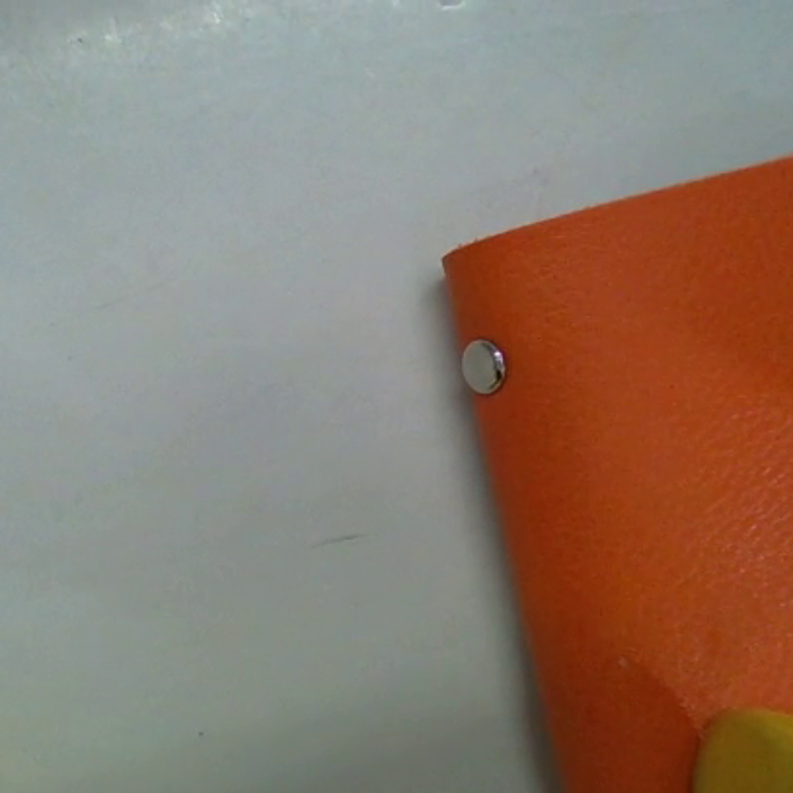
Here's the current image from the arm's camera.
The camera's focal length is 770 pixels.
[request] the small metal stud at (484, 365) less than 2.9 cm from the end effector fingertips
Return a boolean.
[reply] False
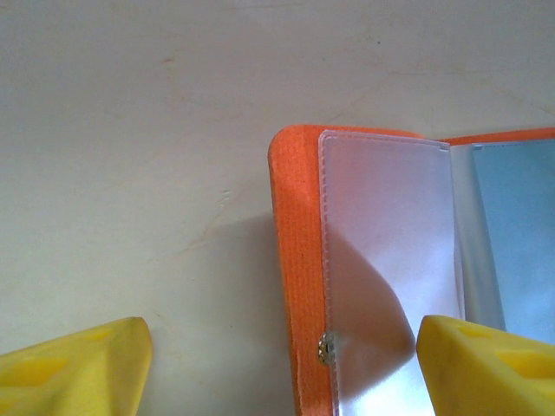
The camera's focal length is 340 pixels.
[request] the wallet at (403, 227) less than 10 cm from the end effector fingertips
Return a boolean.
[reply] True
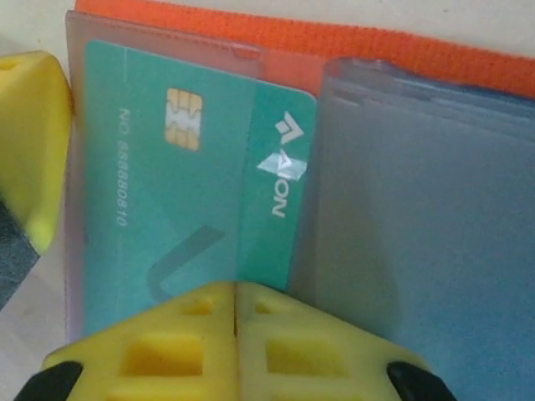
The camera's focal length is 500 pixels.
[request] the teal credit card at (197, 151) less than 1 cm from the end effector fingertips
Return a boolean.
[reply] False
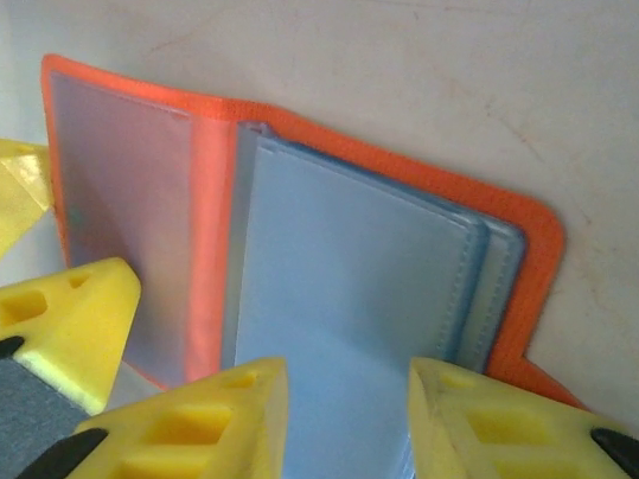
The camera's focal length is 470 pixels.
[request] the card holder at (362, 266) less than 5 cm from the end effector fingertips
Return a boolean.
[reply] True
